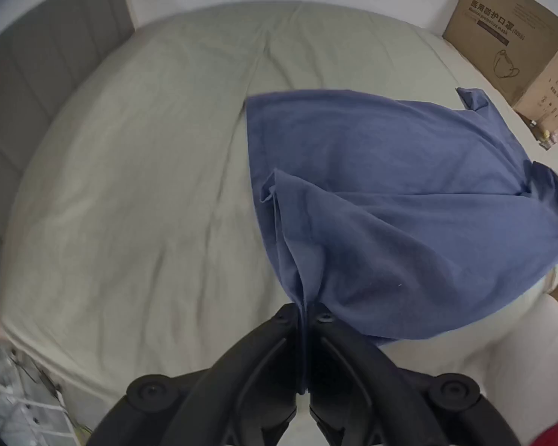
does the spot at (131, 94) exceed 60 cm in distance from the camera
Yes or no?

no

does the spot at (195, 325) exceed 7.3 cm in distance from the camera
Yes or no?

yes

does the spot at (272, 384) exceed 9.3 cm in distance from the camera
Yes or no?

no

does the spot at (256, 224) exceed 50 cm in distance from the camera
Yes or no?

no

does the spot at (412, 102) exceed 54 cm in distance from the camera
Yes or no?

no

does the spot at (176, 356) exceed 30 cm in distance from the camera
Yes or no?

no

